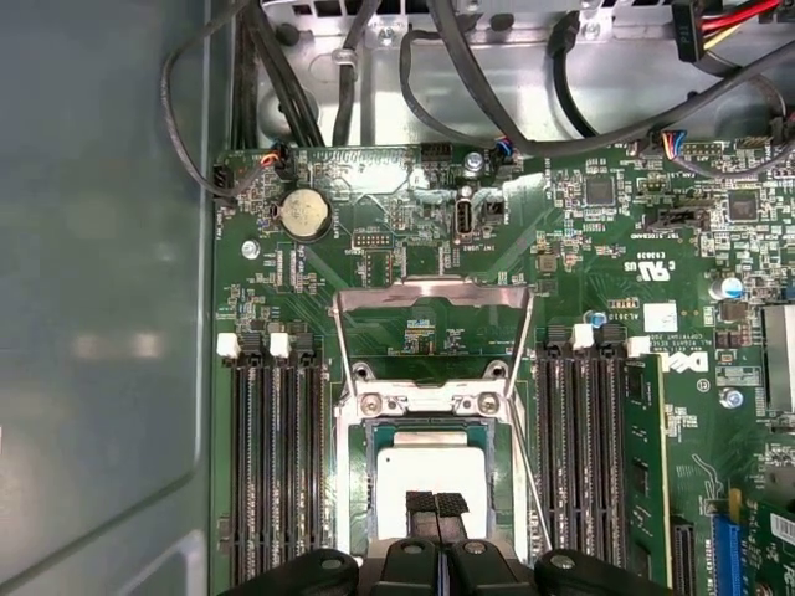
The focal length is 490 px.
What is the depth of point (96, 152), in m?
0.137
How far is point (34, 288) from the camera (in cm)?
11.4
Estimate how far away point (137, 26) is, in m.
0.158
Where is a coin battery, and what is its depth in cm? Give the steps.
Location: (304, 214)
Edge pixels: (293, 190), (317, 239)
Size in the image = sqrt((317 - 293)^2 + (239 - 190)^2) = 55 px
Physical size ≈ 2.3 cm
Depth = focal length * physical size / size in the image = 490 * 2.3 / 55 = 20.5 cm
